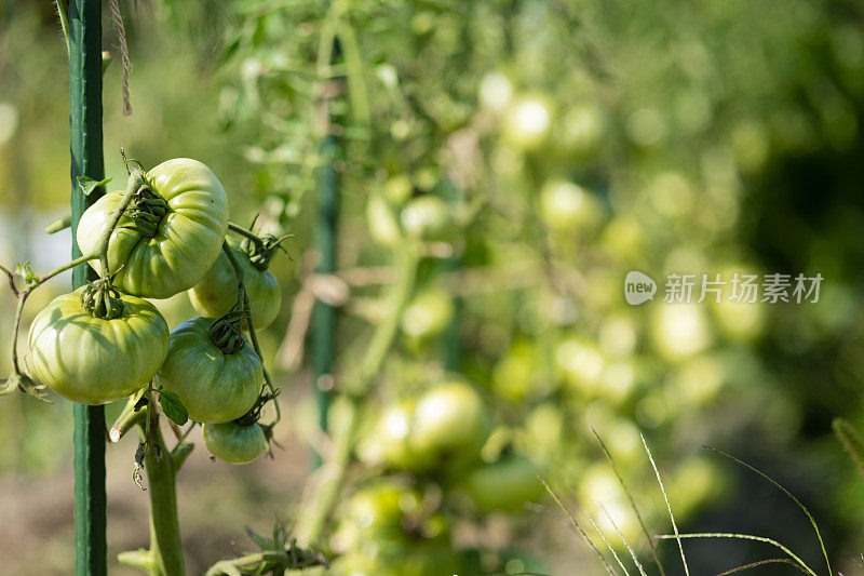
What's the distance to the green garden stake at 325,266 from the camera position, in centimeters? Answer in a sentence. The depth of the green garden stake at 325,266 is 109.4 cm.
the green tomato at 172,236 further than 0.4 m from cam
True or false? True
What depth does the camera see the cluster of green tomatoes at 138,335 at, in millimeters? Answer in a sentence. The cluster of green tomatoes at 138,335 has a depth from the camera of 586 mm.
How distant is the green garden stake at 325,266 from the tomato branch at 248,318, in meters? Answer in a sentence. The segment joining the tomato branch at 248,318 and the green garden stake at 325,266 has a length of 0.467 m.
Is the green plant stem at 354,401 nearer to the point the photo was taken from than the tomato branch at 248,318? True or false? False
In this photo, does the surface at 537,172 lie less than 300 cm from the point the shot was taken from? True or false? True
